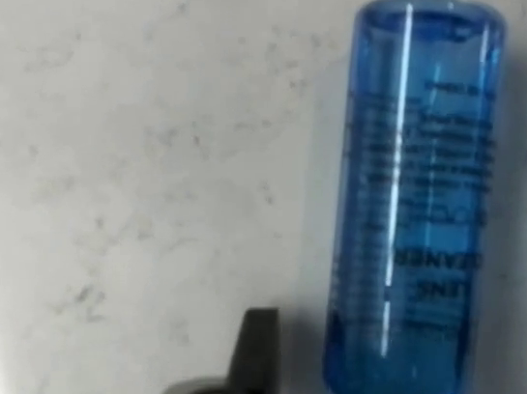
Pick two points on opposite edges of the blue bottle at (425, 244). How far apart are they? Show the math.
True size ≈ 3.0 cm
Edge pixels: (335, 236), (481, 250)
Apparent size = sqrt((481 - 335)^2 + (250 - 236)^2) = 147 px
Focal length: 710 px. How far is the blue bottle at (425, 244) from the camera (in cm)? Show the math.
Distance from the camera = focal length * true size / apparent size = 710 * 3.0 / 147 = 14.5 cm
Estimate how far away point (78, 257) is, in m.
0.159
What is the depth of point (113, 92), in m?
0.157
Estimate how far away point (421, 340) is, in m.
0.140
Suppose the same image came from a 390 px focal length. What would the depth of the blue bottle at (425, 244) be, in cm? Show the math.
Distance from the camera = focal length * true size / apparent size = 390 * 3.0 / 147 = 8.0 cm
